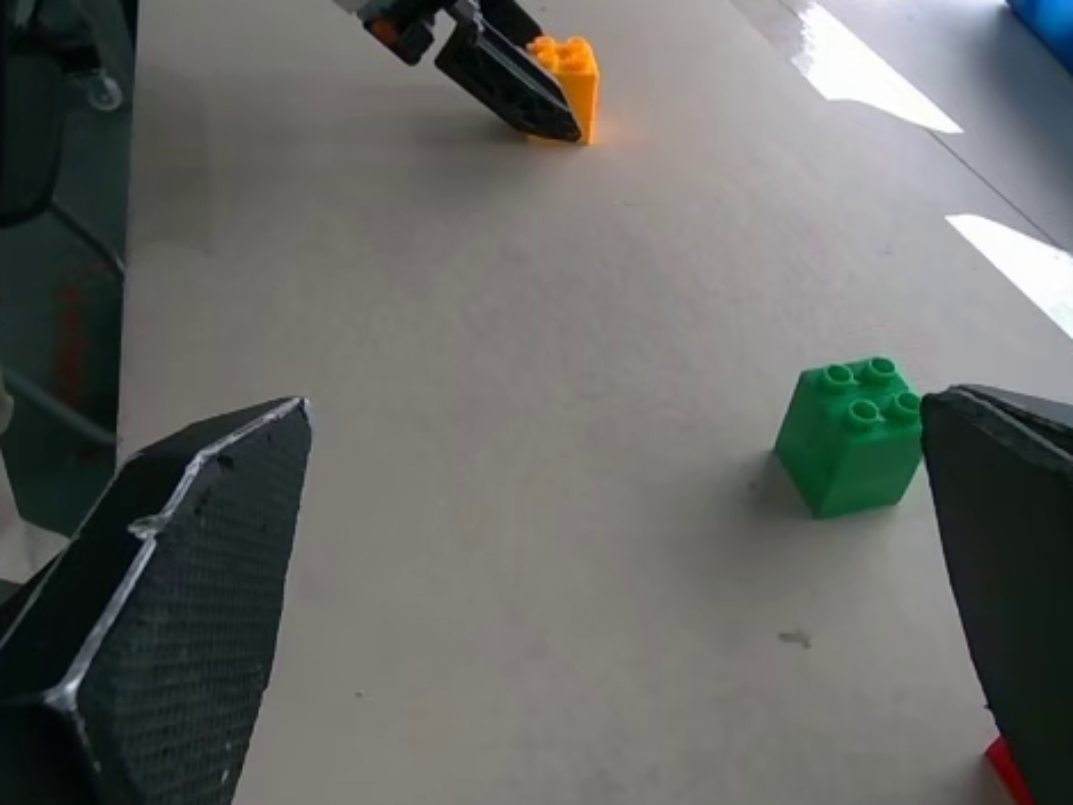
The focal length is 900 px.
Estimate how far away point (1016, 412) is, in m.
0.086
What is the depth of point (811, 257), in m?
0.379
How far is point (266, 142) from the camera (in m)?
0.406
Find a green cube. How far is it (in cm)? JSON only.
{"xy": [849, 433], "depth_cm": 25.9}
